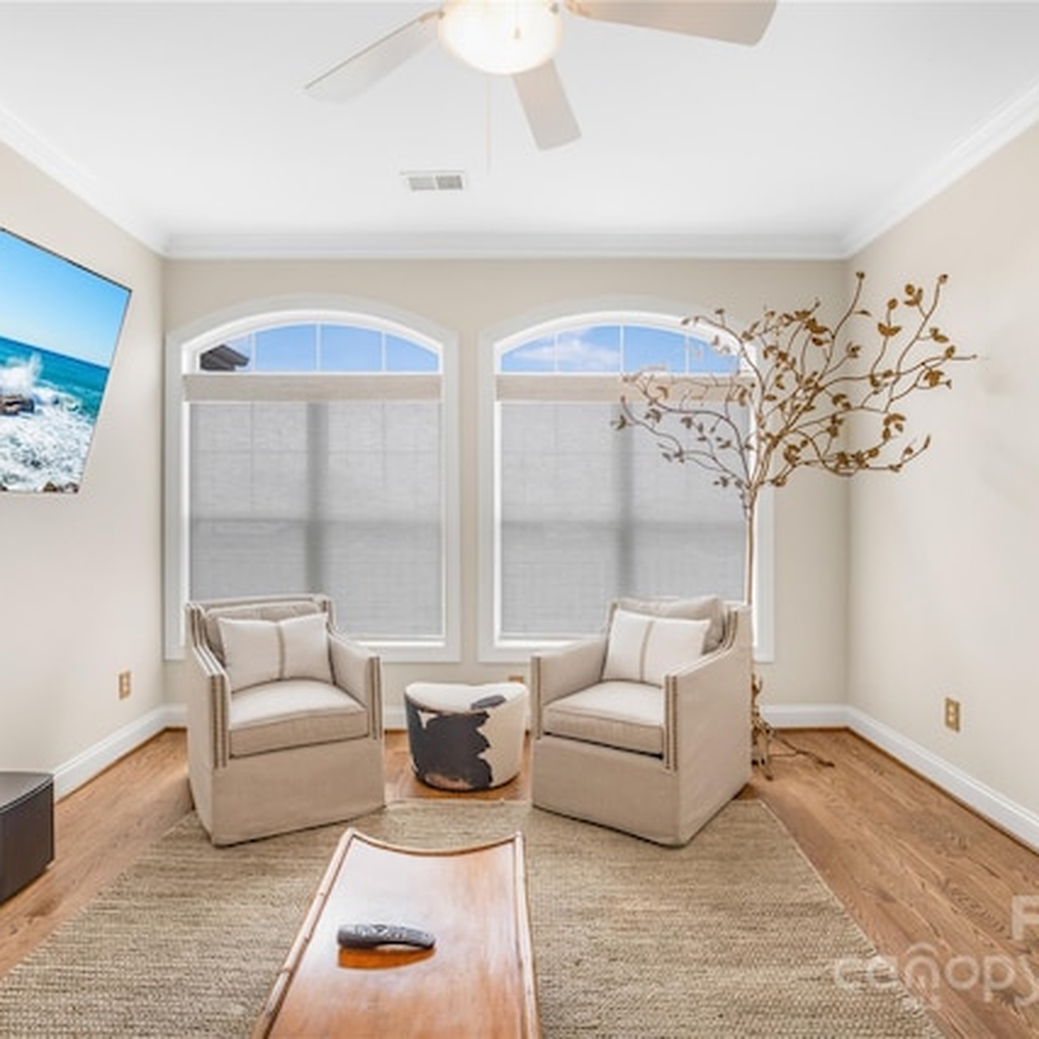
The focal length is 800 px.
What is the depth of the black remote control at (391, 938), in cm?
156.7
